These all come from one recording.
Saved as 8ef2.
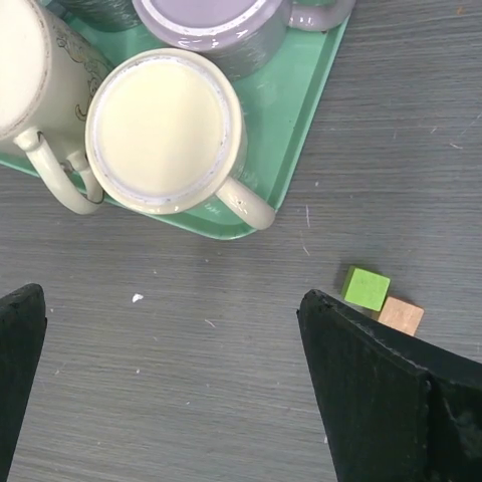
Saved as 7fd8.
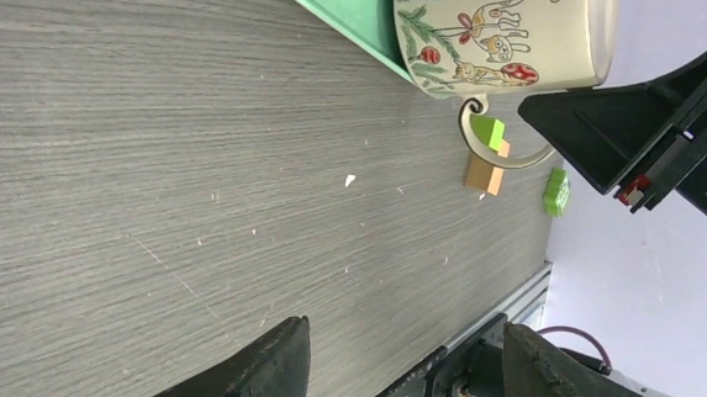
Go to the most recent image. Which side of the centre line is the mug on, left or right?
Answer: right
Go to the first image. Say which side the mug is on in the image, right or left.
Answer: left
